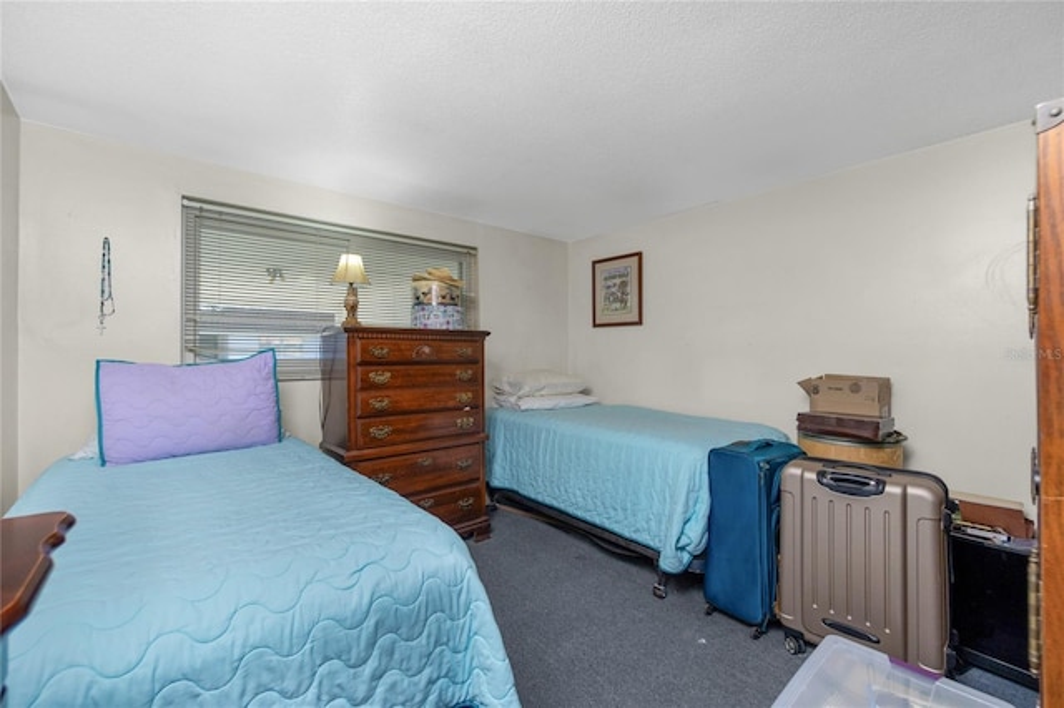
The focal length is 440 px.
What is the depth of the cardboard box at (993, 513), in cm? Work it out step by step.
Endpoints: (958, 508), (1034, 523)
Actual span ≈ 32.6 cm
Apparent span = √((1034 - 958)² + (523 - 508)²) = 77 px
Depth = focal length · actual span / apparent span = 440 · 32.6 / 77 = 186.3 cm
